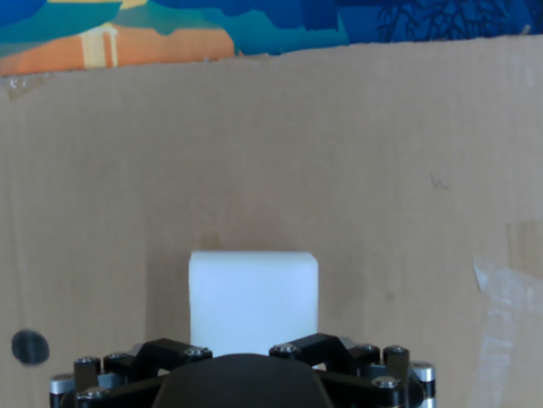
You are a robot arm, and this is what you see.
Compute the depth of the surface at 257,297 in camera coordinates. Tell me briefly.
25.2 cm, roughly.
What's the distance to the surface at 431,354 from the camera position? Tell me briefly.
I'd estimate 31.6 cm.
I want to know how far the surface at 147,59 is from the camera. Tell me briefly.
That's 29.8 cm.
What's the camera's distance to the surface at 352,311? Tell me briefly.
Roughly 31.1 cm from the viewpoint.
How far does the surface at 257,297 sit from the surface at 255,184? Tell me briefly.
Straight line: 7.8 cm.
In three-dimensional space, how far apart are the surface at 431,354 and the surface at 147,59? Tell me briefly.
24.5 cm or so.
